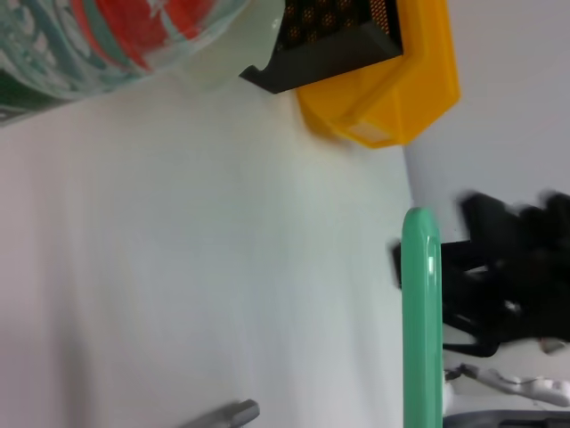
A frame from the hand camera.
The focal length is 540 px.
Looking through the camera, the spot at (154,407) is about 0.277 m away.
The distance between the lens and the spot at (256,376) is 0.362 m.
The camera is separated from the spot at (329,218) by 0.512 m.
The distance from the camera to the spot at (483,100) is 0.772 m.
Ranking the spot at (543,192) and the spot at (55,94) by depth, the farther comes out as the spot at (543,192).
The segment joining the spot at (483,100) and the spot at (543,192) has a length of 0.153 m.
Relative to the camera, the spot at (531,79) sits at a depth of 0.740 m.
The actual distance between the spot at (154,407) and the spot at (256,376) is close to 0.099 m.
